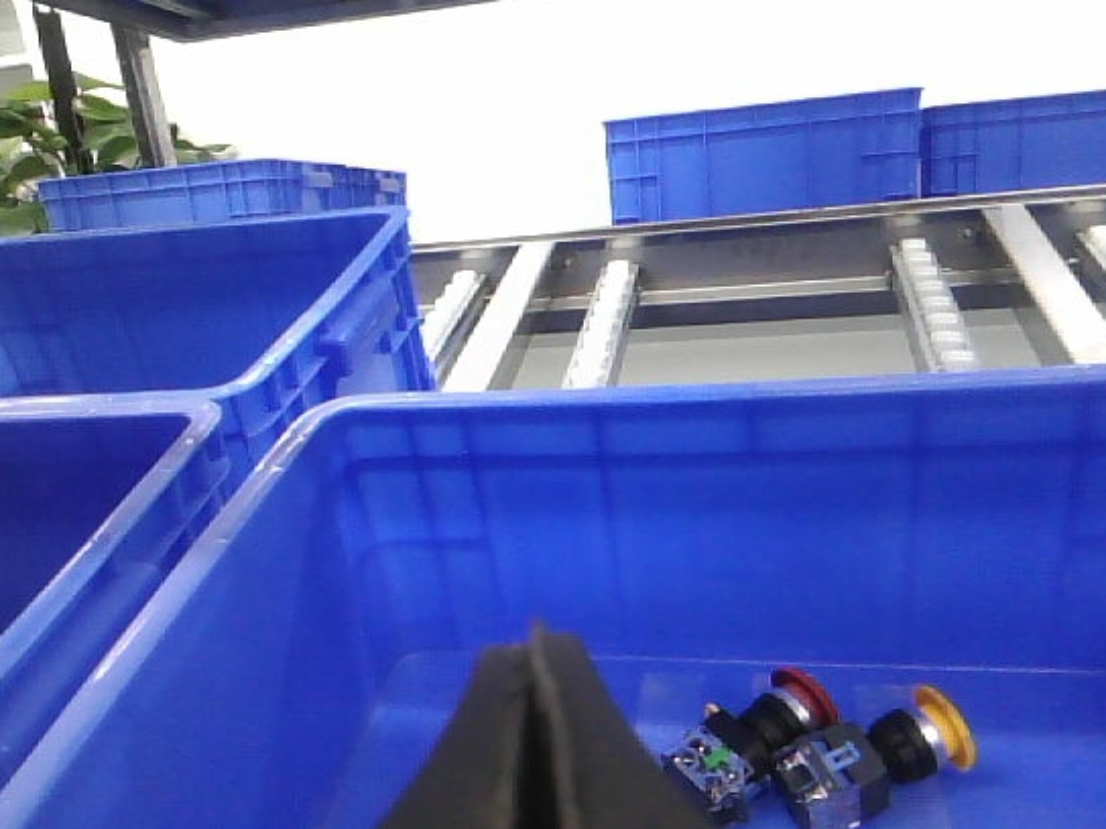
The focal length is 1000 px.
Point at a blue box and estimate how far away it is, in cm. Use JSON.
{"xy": [840, 149], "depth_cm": 139.0}
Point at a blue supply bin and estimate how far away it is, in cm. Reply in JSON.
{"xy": [891, 535], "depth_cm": 46.6}
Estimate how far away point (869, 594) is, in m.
0.48
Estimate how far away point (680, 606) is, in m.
0.51
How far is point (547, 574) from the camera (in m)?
0.52
